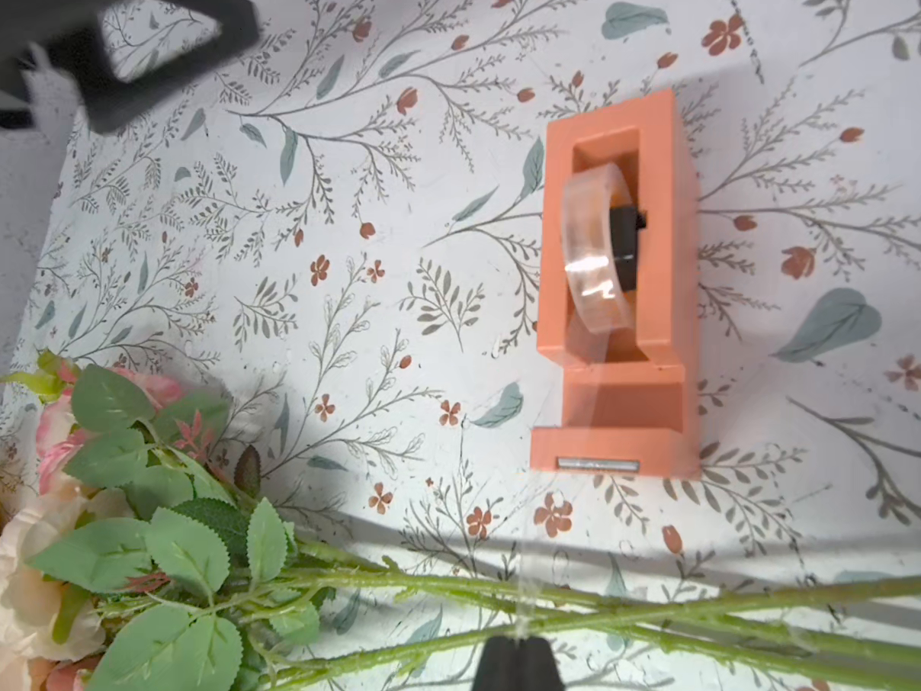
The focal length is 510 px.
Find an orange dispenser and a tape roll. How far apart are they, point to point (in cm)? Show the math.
Orange dispenser: pixel (617, 328), depth ≈ 16.3 cm
Tape roll: pixel (597, 188), depth ≈ 15.2 cm
Difference across the image ≈ 3.9 cm
Depth difference = 16.3 - 15.2 = 1.1 cm
Distance = √(difference across the image² + depth difference²) = √(3.9² + 1.1²) = 4.1 cm
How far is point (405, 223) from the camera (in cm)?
28.2
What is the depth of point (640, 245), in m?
0.156
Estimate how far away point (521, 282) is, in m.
0.241
